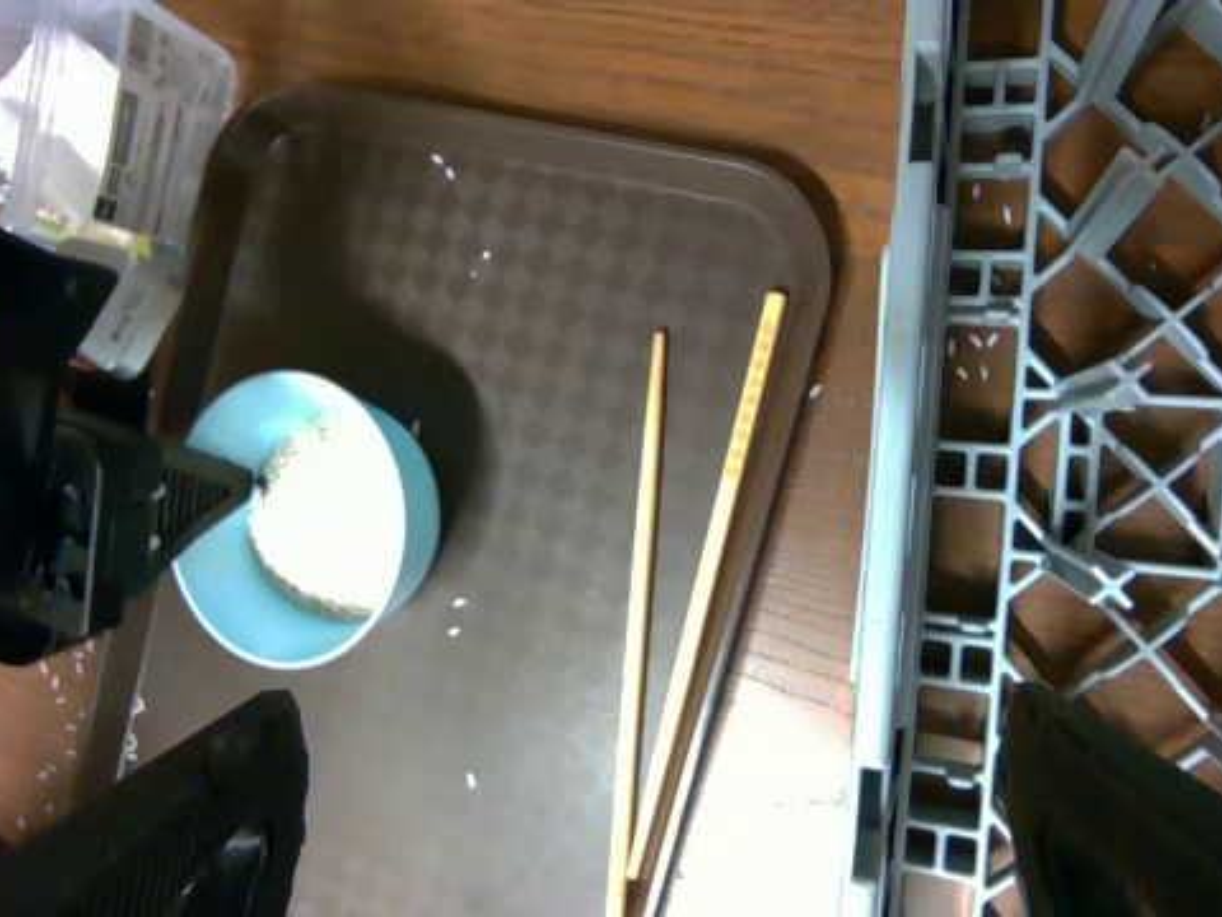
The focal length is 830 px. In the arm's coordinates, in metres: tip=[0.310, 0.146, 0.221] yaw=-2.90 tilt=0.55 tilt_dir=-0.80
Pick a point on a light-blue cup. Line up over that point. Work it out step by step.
Light-blue cup: pixel (255, 620)
Going straight down, the gripper lands at: (842, 569)
Gap right in the image ≈ -0.254 m
Gap up in the image ≈ -0.029 m
Image right, in the arm's axes = (cos(yaw), sin(yaw)) = (cos(-2.90), sin(-2.90)) = (-0.971, -0.239)
Image up, in the arm's axes = (-sin(yaw), cos(yaw)) = (0.239, -0.971)
Move = gap right × image right + gap up × image up = -0.254 × (-0.971, -0.239) + (-0.029) × (0.239, -0.971) = (0.240, 0.089) m
Target = tip + move = (0.310, 0.146) + (0.240, 0.089) = (0.550, 0.235) m
Length of the move = √(0.240² + 0.089²) = 0.256 m
Lined up before moving (within 0.02 m)? 0.256 ≥ 0.02, so no
